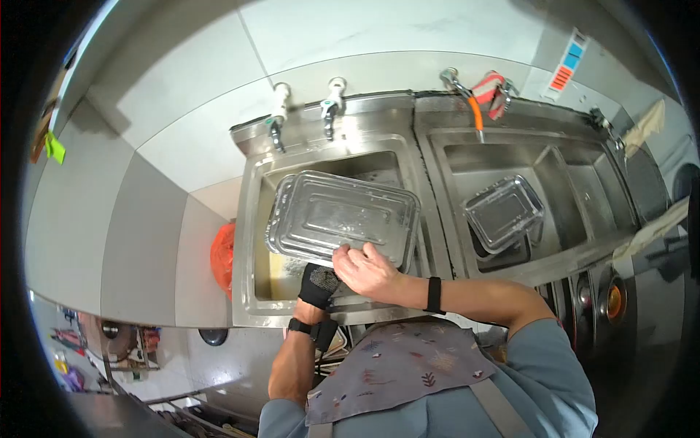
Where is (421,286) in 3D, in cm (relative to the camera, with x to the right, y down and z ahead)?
(10.0, 10.7, 38.0)

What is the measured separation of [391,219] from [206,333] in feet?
6.583

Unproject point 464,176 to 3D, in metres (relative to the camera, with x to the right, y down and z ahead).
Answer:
(0.389, -0.192, 0.798)

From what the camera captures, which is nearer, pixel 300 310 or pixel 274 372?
pixel 274 372

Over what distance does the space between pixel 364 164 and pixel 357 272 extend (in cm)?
42.2

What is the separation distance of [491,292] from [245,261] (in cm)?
60.6

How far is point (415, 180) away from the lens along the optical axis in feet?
2.002

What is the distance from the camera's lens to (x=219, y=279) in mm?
914

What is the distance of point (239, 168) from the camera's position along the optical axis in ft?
2.348

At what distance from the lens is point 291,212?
1.515 ft

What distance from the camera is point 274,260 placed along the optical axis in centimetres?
68.6

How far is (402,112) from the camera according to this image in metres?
0.652

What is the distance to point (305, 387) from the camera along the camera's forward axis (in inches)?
13.81

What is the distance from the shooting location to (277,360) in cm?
36.5

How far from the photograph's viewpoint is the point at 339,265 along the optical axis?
1.326 ft

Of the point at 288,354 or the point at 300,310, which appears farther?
the point at 300,310

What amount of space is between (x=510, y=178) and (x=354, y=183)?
1.932 feet

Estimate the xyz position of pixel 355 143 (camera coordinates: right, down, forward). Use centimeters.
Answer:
(-3.0, -27.1, 69.7)

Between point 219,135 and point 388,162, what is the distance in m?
0.613

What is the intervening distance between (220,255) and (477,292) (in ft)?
3.195
